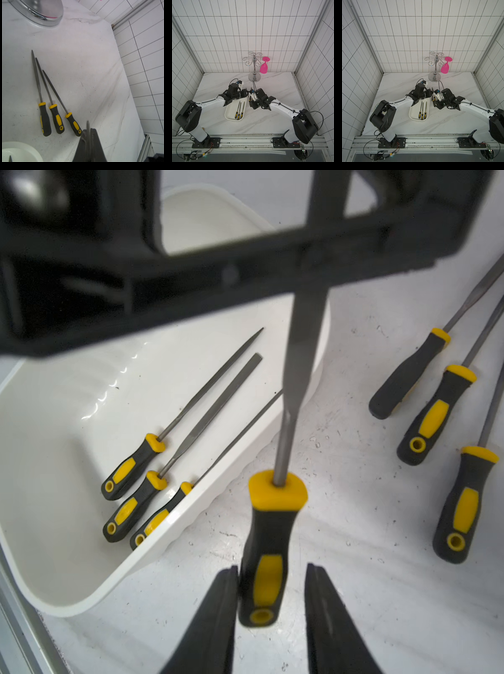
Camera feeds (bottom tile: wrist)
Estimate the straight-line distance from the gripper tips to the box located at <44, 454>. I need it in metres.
0.241 m.
